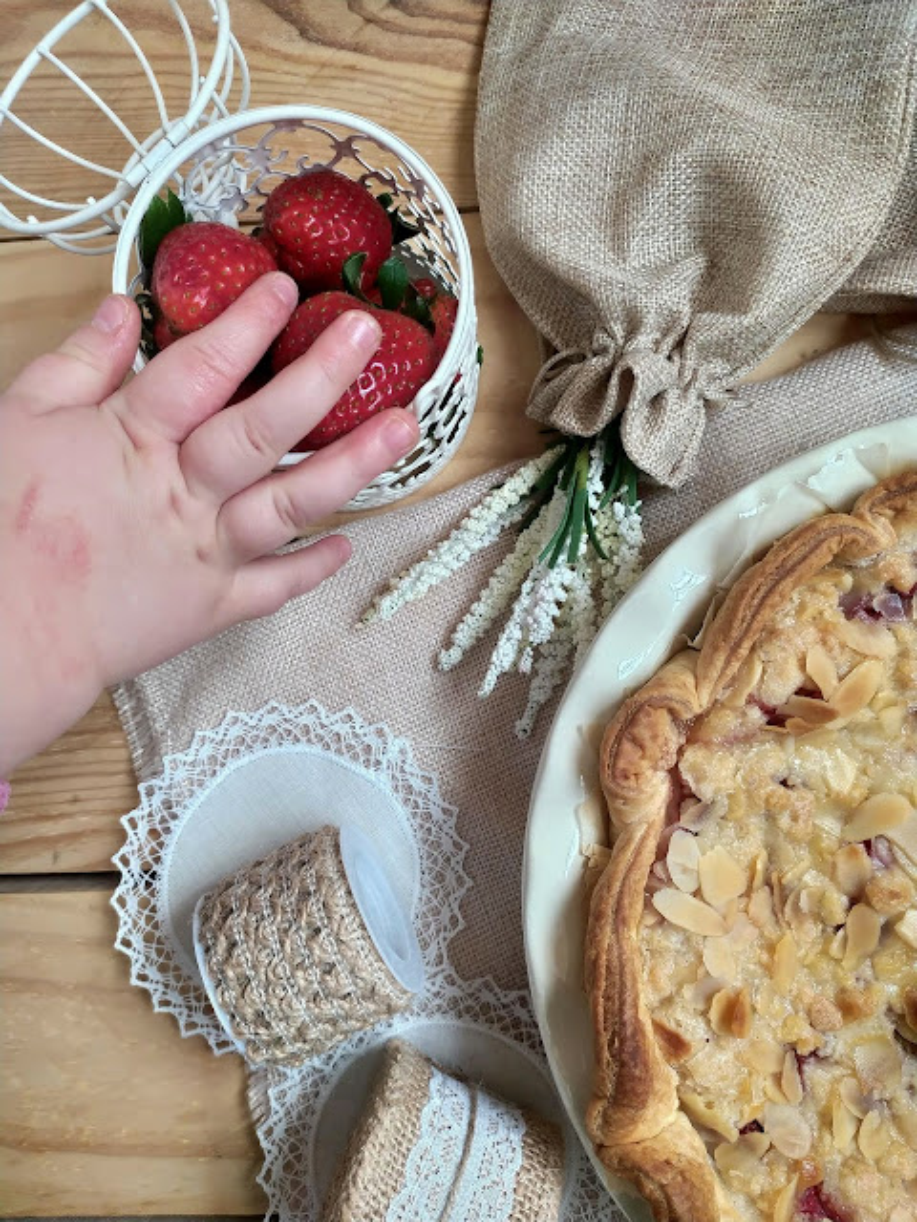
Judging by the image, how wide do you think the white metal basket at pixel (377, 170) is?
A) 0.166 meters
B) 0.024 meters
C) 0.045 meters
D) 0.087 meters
D
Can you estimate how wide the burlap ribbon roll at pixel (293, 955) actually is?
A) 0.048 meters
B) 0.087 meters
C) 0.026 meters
A
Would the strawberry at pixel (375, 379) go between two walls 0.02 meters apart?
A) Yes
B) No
B
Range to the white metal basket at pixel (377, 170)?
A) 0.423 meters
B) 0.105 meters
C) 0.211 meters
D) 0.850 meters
A
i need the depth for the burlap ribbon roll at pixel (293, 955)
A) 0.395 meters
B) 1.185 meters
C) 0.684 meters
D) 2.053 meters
A
